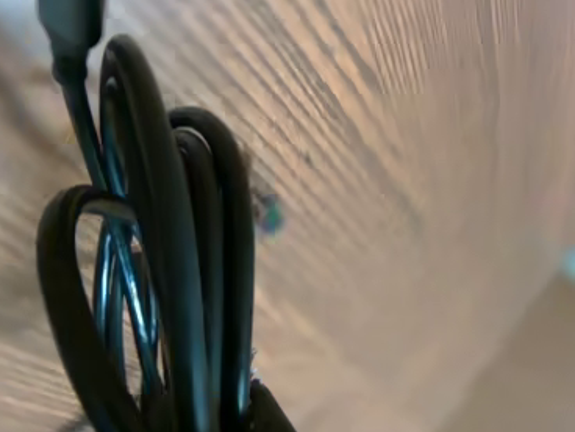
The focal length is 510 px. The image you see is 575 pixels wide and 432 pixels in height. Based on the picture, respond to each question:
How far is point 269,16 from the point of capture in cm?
19.8

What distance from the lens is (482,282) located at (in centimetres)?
60.8

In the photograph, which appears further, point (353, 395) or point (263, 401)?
point (353, 395)

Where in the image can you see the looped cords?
(171, 304)

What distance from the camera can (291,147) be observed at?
0.807 feet

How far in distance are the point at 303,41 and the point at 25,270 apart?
144 mm

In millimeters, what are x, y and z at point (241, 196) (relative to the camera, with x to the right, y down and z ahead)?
(-8, -3, 81)

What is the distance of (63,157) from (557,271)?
90.3 centimetres

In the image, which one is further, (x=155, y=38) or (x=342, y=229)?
(x=342, y=229)

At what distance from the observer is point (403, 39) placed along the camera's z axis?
0.27 metres

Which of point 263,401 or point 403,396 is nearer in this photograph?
point 263,401

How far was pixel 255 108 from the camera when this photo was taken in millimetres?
216

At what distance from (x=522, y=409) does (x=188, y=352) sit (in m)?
0.92

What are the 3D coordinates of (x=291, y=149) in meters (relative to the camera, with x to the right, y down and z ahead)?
(0.001, -0.032, 0.247)

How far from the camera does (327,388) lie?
17.16 inches

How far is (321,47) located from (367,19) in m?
0.03

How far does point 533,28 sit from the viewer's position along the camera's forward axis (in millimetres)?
373

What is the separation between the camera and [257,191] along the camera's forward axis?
24.3 cm
